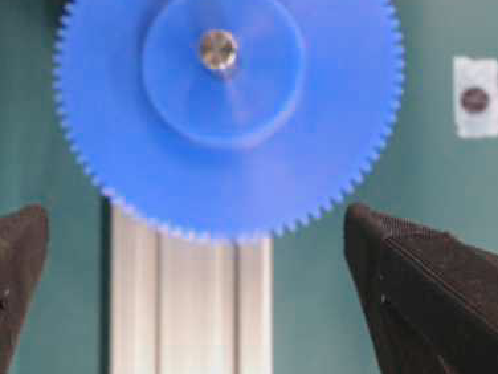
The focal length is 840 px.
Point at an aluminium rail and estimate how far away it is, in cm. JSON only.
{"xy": [190, 370], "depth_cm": 33.2}
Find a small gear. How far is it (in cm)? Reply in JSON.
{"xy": [229, 70], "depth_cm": 27.7}
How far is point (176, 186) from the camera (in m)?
0.297
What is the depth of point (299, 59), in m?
0.288
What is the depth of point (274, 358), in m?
0.338
